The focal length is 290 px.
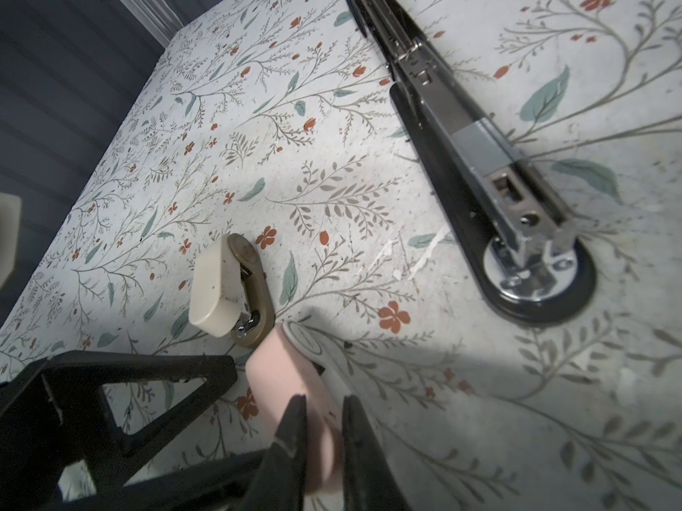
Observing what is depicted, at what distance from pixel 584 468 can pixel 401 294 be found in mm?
77

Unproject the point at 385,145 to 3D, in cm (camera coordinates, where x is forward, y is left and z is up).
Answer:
(17.9, -2.7, 6.4)

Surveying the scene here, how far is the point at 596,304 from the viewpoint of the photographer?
0.104m

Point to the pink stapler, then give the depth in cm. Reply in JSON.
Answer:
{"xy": [286, 367], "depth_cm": 11.0}

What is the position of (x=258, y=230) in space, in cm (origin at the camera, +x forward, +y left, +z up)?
(20.4, 6.1, 1.7)

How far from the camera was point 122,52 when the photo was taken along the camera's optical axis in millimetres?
532

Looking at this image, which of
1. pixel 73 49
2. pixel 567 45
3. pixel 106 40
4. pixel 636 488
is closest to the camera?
pixel 636 488

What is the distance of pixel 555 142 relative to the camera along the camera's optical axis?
132 millimetres

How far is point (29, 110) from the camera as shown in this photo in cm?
42.7

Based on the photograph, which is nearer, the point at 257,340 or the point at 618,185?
the point at 618,185

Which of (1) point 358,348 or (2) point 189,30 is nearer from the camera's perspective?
(1) point 358,348

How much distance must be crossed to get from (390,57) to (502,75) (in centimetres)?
6.1

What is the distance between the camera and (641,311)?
99 millimetres

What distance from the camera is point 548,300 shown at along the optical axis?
0.339 feet

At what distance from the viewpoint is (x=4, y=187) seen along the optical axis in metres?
0.408

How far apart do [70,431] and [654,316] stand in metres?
0.229

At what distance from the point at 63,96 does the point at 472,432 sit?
2.315ft

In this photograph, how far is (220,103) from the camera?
322 millimetres
